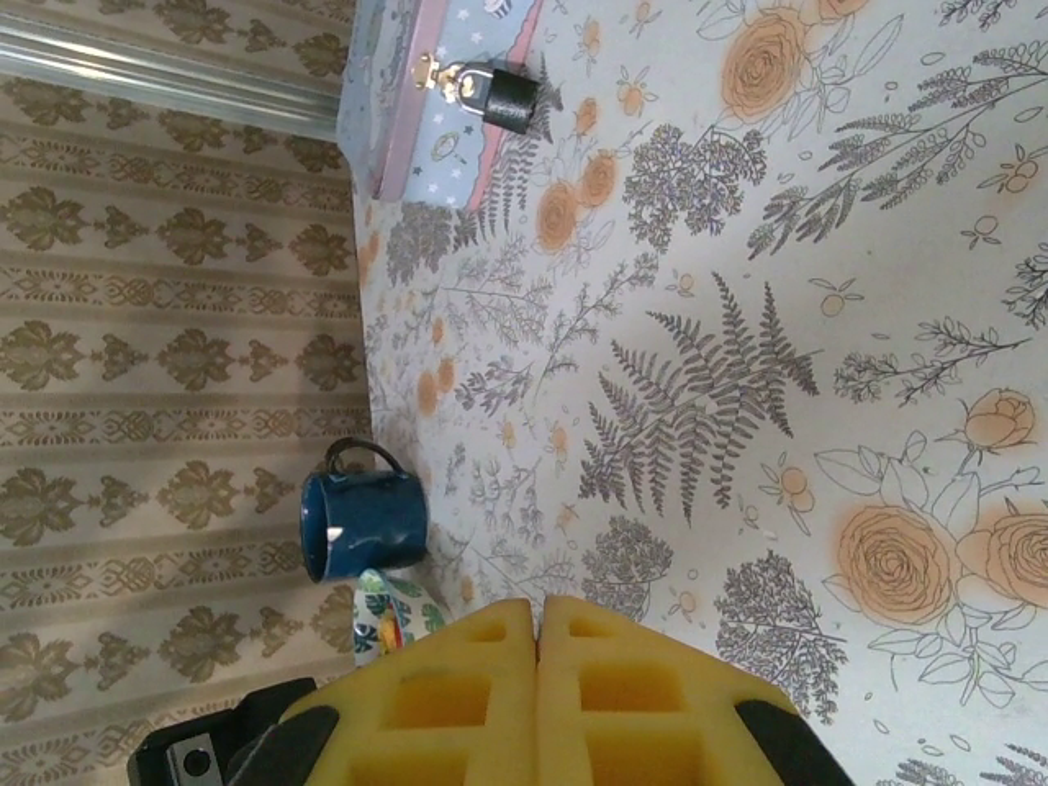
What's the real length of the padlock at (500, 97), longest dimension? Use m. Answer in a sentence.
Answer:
The longest side of the padlock at (500, 97) is approximately 0.076 m.
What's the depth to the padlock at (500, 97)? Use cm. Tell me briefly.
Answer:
The depth of the padlock at (500, 97) is 38.7 cm.
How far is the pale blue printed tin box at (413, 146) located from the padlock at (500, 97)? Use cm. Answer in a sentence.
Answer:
A string stretched from the pale blue printed tin box at (413, 146) to the padlock at (500, 97) would measure 6.4 cm.
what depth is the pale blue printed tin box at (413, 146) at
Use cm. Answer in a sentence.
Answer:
Along the camera's viewing axis, the pale blue printed tin box at (413, 146) is 40.9 cm out.
